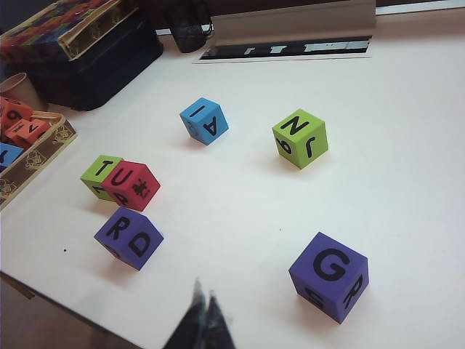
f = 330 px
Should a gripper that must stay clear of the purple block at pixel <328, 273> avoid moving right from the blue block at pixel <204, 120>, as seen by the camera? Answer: yes
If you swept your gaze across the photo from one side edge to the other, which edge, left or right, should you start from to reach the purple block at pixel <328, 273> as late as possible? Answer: left
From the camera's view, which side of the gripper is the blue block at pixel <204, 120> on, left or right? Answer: left
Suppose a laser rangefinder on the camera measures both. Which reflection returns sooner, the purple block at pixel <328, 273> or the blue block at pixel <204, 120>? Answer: the purple block
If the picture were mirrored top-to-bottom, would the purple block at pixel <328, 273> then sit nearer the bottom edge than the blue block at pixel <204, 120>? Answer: no
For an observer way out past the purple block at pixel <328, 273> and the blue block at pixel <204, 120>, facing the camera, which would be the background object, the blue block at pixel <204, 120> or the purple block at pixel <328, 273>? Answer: the purple block
